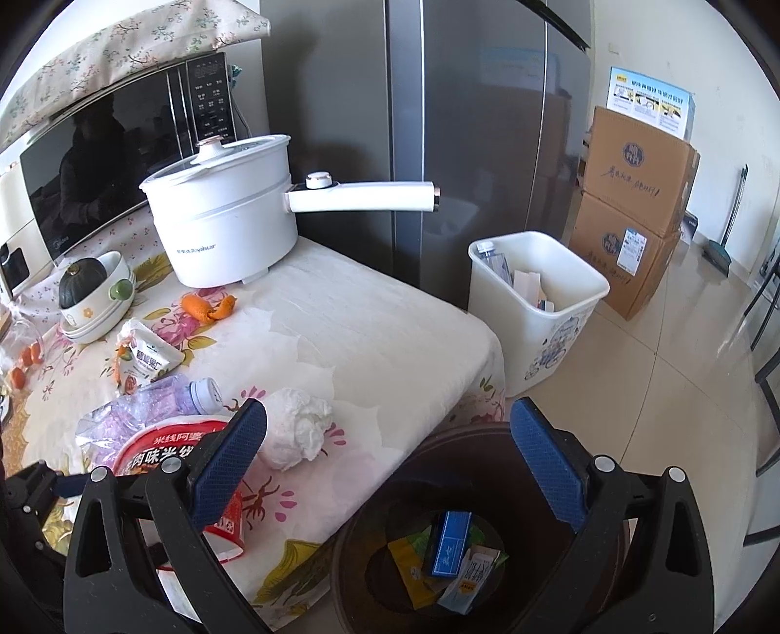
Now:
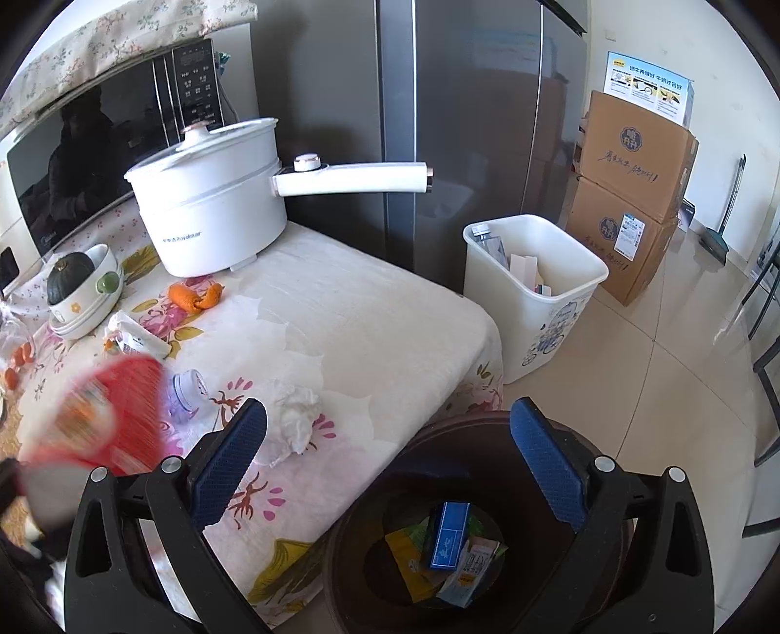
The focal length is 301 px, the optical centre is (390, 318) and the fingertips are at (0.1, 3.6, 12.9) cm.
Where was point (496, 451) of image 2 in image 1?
[497, 462]
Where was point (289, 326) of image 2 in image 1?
[301, 339]
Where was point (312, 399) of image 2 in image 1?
[325, 410]
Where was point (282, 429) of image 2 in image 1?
[296, 436]
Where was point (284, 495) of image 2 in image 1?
[295, 498]
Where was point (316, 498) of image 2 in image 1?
[326, 501]
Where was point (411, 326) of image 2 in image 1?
[418, 341]
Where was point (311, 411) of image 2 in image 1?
[324, 421]
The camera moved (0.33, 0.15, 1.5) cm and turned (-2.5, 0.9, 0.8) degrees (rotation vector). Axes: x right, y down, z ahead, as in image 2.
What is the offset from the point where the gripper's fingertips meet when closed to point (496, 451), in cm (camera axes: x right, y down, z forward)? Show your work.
Match in image 1: (497, 462)
Lens distortion: too large to triangulate
Depth by eye ≈ 27.8 cm
Right of the camera ≈ 11.0 cm
Down from the camera ≈ 13.9 cm
From the fingertips = (right, down, depth) − fingertips = (11.0, 13.9, 27.8) − (0.1, 3.6, 12.9) = (10.9, 10.3, 14.9) cm
Between the fingers? no
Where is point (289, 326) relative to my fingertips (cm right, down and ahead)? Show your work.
Match in image 1: (301, 339)
Lens distortion: small
Without the rotation = (301, 339) rotated by (2.5, -0.9, -0.8) degrees = (296, 327)
Parallax in x = 296 − 289 = 7 px, too small to triangulate
Depth by eye ≈ 29.6 cm
Right of the camera ≈ -10.3 cm
Down from the camera ≈ 0.8 cm
From the fingertips = (right, down, depth) − fingertips = (-10.3, 0.8, 29.6) − (0.1, 3.6, 12.9) = (-10.4, -2.8, 16.7) cm
Between the fingers? no
